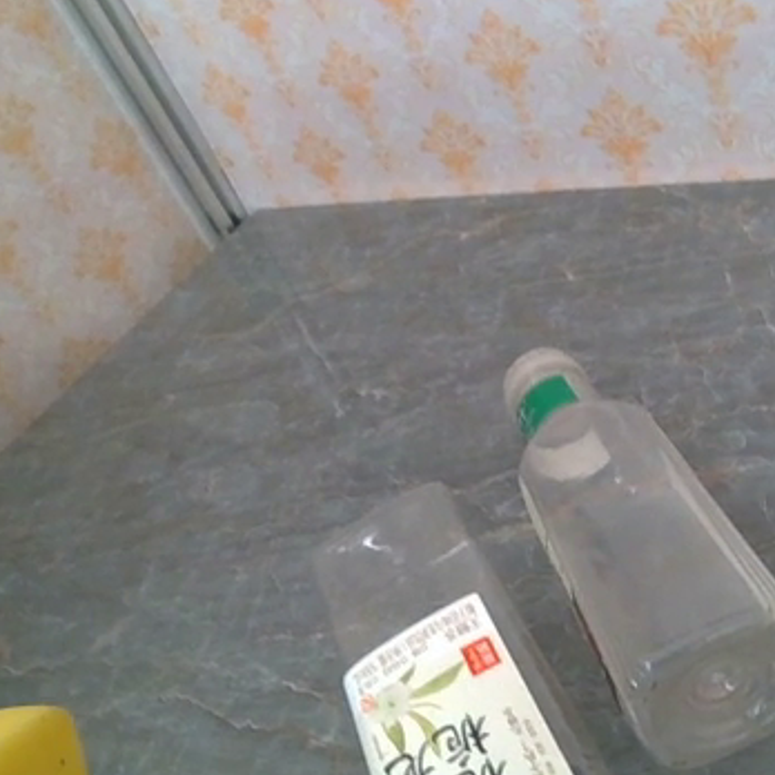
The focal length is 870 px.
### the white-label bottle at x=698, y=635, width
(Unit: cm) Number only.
5.7

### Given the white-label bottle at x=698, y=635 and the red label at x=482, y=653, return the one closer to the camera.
white-label bottle

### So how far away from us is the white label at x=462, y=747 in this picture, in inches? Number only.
10.6

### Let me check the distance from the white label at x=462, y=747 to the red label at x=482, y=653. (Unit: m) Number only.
0.033

